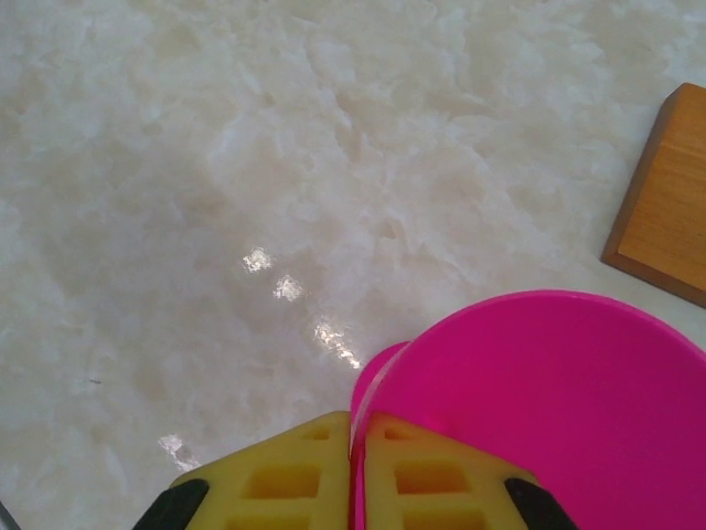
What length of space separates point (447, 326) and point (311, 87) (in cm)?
23.7

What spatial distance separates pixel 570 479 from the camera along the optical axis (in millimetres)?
115

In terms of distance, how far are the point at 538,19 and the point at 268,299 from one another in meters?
0.263

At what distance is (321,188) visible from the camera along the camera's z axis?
10.75 inches

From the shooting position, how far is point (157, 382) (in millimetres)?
249

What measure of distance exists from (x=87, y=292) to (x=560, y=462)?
0.266 meters

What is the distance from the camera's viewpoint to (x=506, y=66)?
28.8 cm

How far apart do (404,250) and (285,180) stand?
0.087 m

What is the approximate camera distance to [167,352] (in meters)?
0.253

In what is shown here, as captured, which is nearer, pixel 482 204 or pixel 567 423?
pixel 567 423

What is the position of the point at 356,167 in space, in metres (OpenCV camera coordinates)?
(0.002, -0.065, 0.276)

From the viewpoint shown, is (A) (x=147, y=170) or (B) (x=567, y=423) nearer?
(B) (x=567, y=423)

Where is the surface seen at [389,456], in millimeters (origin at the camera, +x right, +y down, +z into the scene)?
(6, 30, 70)

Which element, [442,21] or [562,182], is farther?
[442,21]

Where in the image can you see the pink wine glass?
(551,409)

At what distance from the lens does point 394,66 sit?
292mm

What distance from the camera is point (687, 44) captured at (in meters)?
0.287

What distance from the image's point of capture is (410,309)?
0.253 m
